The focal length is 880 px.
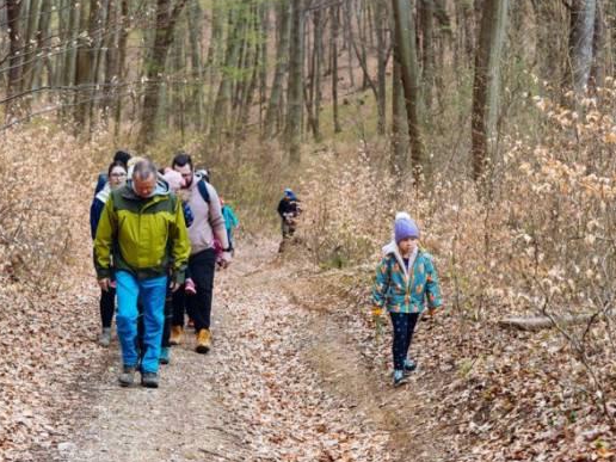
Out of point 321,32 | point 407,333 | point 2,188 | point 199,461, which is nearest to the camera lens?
point 199,461

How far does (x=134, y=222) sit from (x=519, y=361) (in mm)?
3904

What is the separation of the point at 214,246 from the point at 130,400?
8.88 ft

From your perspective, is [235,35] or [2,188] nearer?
[2,188]

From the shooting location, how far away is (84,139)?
21.1 metres

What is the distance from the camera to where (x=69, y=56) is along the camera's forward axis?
97.8 ft

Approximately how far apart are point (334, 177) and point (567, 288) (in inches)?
419

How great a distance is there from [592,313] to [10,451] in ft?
15.3

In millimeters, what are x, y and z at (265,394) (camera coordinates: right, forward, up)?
(-475, 9824, -1831)

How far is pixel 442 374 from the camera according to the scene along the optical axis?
9.01 metres

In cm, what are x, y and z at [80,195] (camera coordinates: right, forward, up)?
(-440, 1688, 69)

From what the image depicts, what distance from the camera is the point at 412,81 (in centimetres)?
1662

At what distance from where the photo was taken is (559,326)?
21.1 feet

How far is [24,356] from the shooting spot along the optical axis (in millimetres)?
9450

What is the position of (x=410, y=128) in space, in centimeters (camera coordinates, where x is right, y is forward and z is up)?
(192, 1660, 193)

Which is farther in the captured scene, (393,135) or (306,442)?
(393,135)

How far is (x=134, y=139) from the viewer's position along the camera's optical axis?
25521 millimetres

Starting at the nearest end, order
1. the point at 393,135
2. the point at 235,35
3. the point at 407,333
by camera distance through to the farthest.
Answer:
1. the point at 407,333
2. the point at 393,135
3. the point at 235,35

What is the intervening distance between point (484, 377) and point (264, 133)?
23.1 metres

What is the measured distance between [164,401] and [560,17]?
21.9 feet

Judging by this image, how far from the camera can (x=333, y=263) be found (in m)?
17.3

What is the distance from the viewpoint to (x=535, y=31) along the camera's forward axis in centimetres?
1594

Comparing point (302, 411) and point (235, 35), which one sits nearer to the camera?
point (302, 411)
